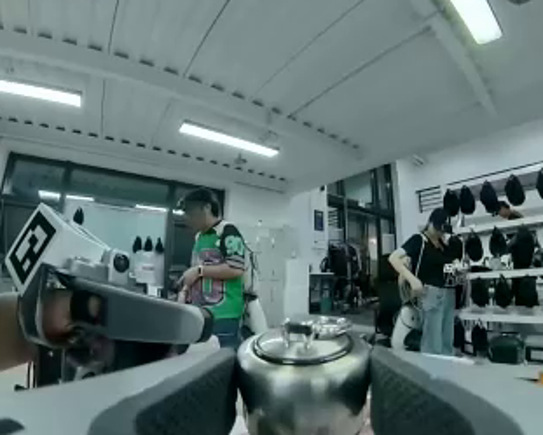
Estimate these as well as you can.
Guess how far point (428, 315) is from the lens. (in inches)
About 66.7 in.
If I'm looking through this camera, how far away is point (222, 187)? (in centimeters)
About 461.0 cm.
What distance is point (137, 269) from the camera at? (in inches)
About 144.2 in.
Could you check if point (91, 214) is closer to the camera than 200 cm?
No.
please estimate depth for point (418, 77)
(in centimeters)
About 209.3 cm.
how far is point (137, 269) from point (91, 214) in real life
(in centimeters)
About 109.3 cm.
